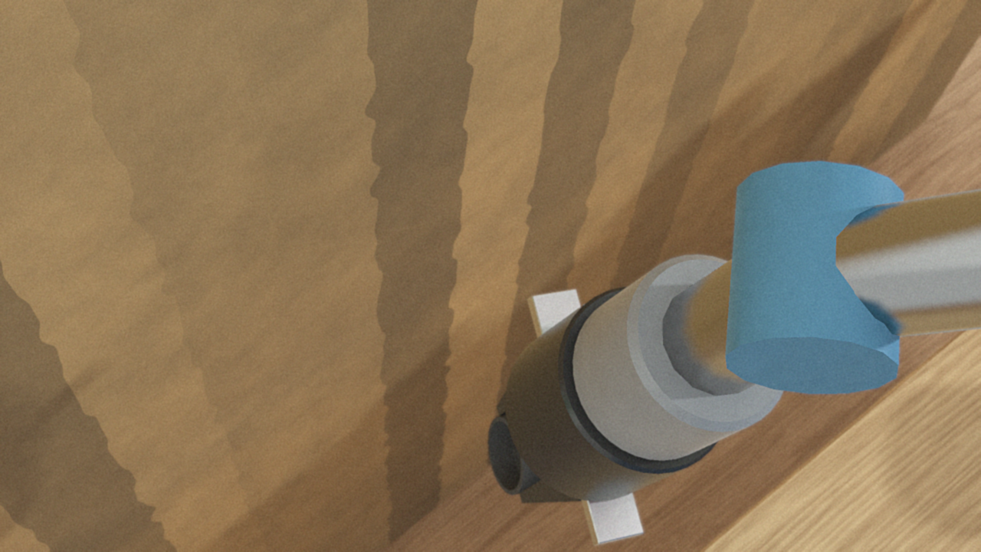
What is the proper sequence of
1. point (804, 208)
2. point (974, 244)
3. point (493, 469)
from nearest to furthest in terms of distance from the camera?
point (974, 244)
point (804, 208)
point (493, 469)

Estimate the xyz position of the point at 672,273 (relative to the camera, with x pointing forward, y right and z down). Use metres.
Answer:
(0.618, 0.068, -0.001)

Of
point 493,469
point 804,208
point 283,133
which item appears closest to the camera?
point 804,208

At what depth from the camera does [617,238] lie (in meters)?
1.26

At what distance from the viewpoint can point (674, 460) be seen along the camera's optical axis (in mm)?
655

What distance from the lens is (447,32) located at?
29.05 inches

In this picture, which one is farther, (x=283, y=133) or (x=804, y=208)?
(x=283, y=133)

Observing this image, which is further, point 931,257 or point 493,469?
point 493,469

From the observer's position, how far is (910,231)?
51.5cm

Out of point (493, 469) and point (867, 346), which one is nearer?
point (867, 346)

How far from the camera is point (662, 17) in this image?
0.92 m

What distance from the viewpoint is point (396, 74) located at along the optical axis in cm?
73.6

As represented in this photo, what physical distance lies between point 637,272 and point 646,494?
31.8cm

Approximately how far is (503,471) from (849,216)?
305 millimetres

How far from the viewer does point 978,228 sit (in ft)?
1.64

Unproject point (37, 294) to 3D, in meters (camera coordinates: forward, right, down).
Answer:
(0.664, -0.181, 0.007)

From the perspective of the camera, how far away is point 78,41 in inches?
21.29

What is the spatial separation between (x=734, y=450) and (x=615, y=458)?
3.377 ft

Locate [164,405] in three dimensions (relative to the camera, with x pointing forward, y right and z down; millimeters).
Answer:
(867, -170, 68)

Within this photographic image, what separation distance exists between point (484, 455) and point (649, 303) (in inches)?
38.76

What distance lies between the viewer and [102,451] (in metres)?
0.86

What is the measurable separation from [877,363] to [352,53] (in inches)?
10.52
